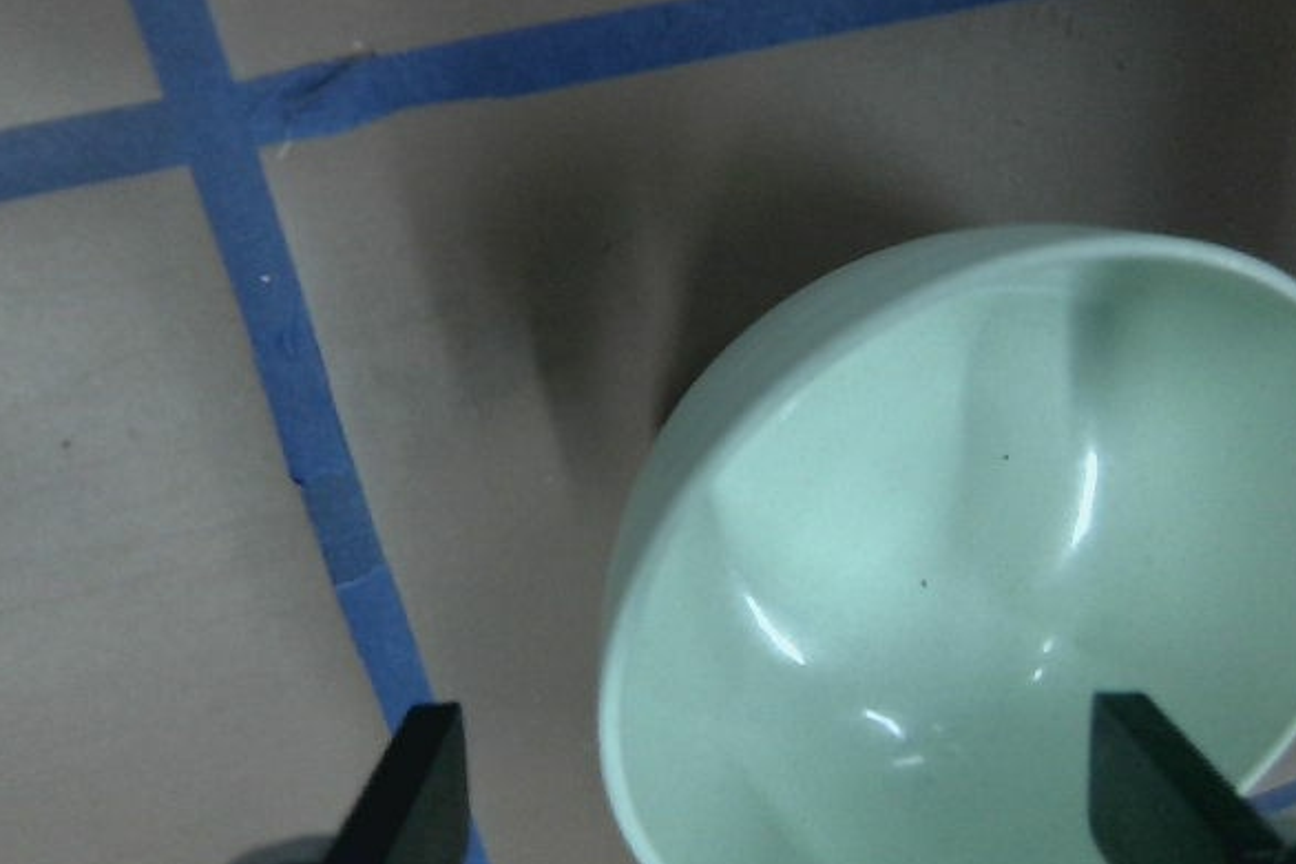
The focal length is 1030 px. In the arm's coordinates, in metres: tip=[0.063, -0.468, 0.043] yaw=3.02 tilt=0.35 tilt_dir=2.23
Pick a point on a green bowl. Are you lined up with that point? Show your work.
Green bowl: pixel (1011, 471)
Spot straight below the gripper: (711, 598)
Error right in the image ≈ 0.066 m
Error up in the image ≈ 0.012 m
Image right, in the arm's axes = (cos(yaw), sin(yaw)) = (cos(3.02), sin(3.02)) = (-0.993, 0.121)
Image up, in the arm's axes = (-sin(yaw), cos(yaw)) = (-0.121, -0.993)
Move = error right × image right + error up × image up = 0.066 × (-0.993, 0.121) + 0.012 × (-0.121, -0.993) = (-0.067, -0.004) m
New position = tip + move = (0.063, -0.468) + (-0.067, -0.004) = (-0.004, -0.472) m
Length of the move = √((-0.067)² + (-0.004)²) = 0.067 m
Lined up (within 0.02 m)? 0.067 ≥ 0.02, so no
